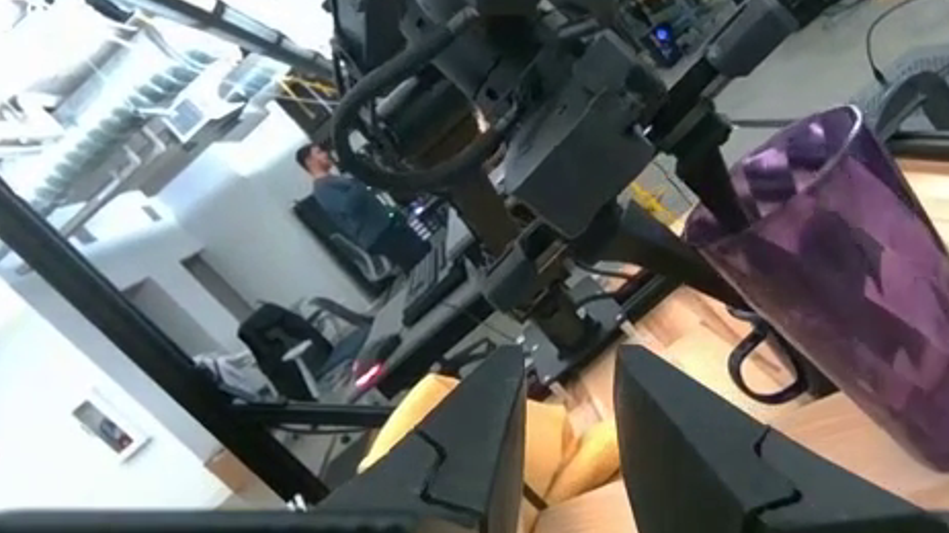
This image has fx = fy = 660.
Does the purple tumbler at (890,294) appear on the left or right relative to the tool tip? right
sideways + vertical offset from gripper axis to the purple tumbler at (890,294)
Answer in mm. right 144 millimetres, down 54 millimetres
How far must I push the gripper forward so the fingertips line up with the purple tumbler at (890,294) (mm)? 152 millimetres
